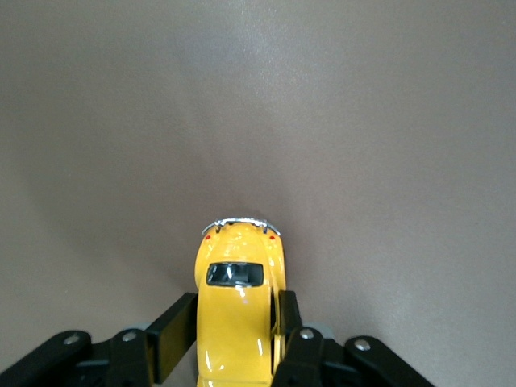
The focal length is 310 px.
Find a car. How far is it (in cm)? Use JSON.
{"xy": [240, 281], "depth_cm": 14.1}
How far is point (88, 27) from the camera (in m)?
0.175
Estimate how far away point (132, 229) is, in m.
0.178
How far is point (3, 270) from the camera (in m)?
0.185
